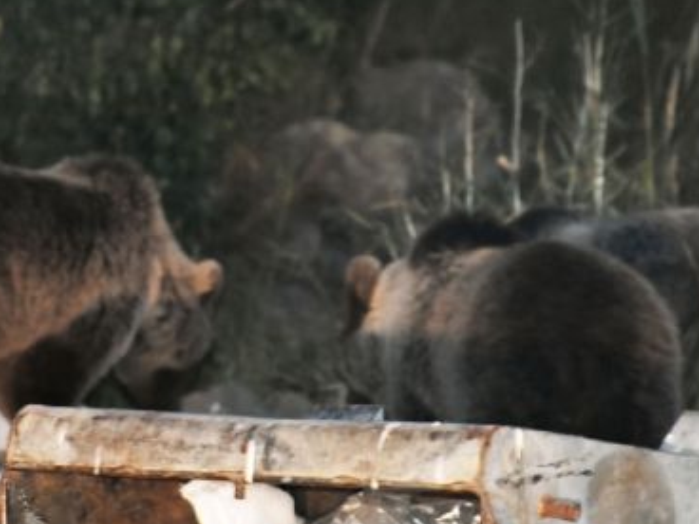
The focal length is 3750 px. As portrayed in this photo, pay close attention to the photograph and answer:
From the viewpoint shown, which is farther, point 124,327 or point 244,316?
point 244,316

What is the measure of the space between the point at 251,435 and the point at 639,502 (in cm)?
112

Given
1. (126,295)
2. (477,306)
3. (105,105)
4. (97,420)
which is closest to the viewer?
(97,420)

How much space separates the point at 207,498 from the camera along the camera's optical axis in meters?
11.0

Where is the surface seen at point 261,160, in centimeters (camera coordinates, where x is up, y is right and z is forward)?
(78, -68, 2897)

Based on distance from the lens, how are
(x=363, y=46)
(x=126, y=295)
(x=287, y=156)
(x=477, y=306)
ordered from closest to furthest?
1. (x=477, y=306)
2. (x=126, y=295)
3. (x=287, y=156)
4. (x=363, y=46)

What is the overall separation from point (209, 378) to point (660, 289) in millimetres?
5378

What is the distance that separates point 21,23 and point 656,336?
9.76 metres

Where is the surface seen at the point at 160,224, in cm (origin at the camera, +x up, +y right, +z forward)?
(18, -94, 1862)

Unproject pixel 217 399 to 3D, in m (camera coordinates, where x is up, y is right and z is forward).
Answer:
(-0.78, -0.75, 21.16)

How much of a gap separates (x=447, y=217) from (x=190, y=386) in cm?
387

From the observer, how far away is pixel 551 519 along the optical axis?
972 centimetres

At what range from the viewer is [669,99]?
66.9 feet

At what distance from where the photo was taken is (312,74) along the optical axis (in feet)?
104

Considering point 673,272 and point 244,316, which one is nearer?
point 673,272

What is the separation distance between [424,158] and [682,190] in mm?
7803

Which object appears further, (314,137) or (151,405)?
(314,137)

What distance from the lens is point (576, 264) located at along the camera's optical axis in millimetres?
14431

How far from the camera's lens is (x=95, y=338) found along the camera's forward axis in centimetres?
1755

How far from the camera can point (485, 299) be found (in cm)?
1496

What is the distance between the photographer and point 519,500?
946 cm

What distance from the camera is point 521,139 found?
29.5 meters

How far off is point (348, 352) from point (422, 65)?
1453cm
